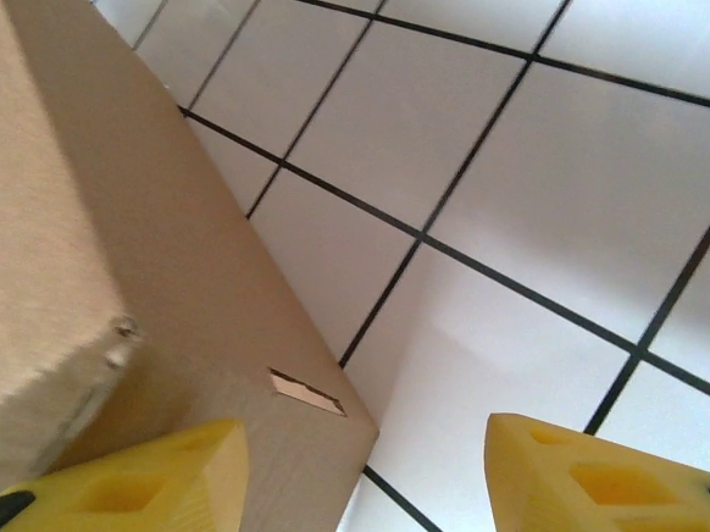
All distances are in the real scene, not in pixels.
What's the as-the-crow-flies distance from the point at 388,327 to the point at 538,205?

About 85 mm

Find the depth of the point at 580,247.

About 194 mm

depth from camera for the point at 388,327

About 221 mm

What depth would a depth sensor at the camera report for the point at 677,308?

About 174 mm

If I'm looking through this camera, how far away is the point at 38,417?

About 70 mm

